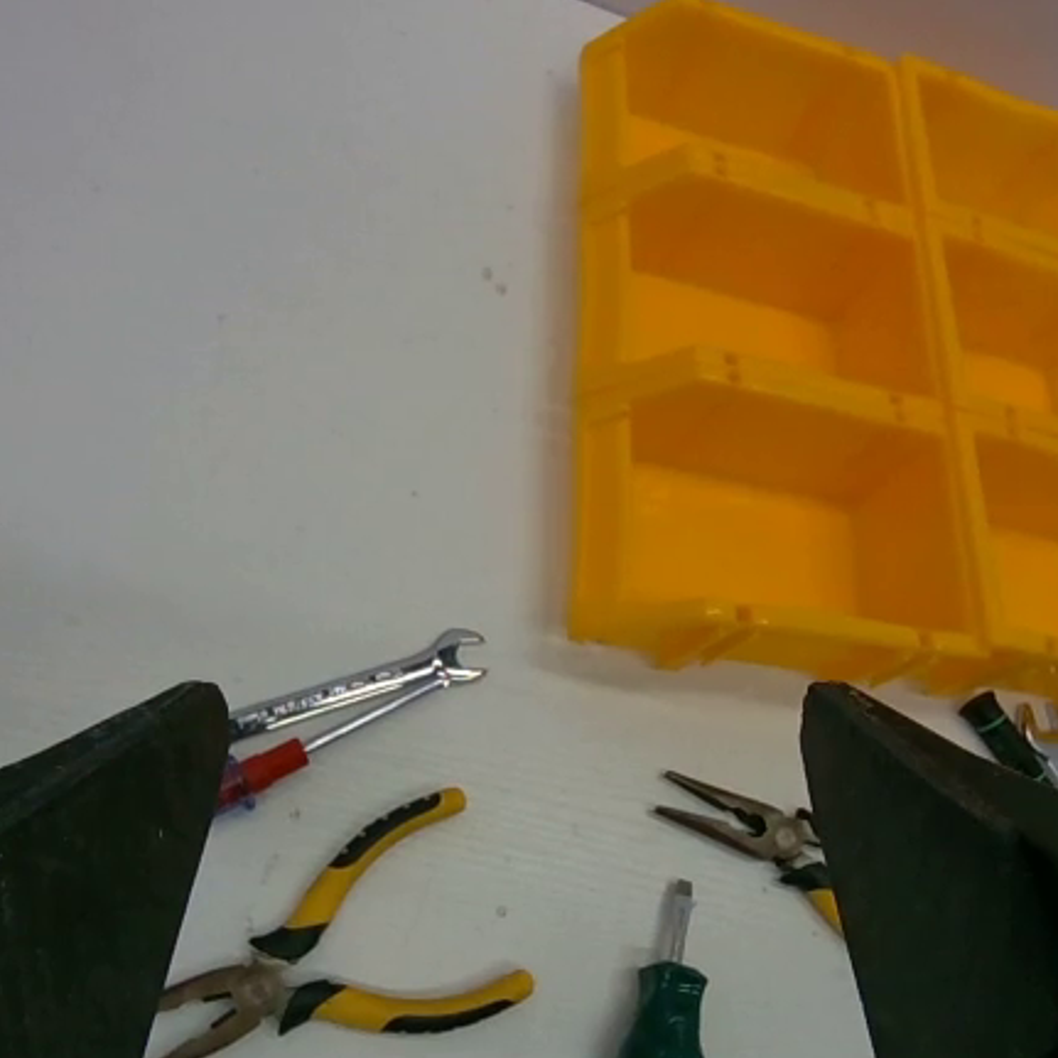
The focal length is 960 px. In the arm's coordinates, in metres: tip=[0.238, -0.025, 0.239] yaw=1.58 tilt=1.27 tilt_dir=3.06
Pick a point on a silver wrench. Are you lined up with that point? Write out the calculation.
Silver wrench: at (430, 668)
Spot straight below the gripper: (358, 860)
Gap right in the picture: about 0.027 m
Gap up in the picture: about 0.083 m
Picture right, in the arm's axes = (cos(yaw), sin(yaw)) = (cos(1.58), sin(1.58)) = (-0.009, 1.000)
Picture up, in the arm's axes = (-sin(yaw), cos(yaw)) = (-1.000, -0.009)
Move = gap right * picture right + gap up * picture up = 0.027 * (-0.009, 1.000) + 0.083 * (-1.000, -0.009) = (-0.083, 0.026) m
New position = tip + move = (0.238, -0.025) + (-0.083, 0.026) = (0.155, 0.001) m
Distance to move = sqrt((-0.083)^2 + 0.026^2) = 0.087 m
Lined up (within 0.02 m)? 0.087 >= 0.02, so no
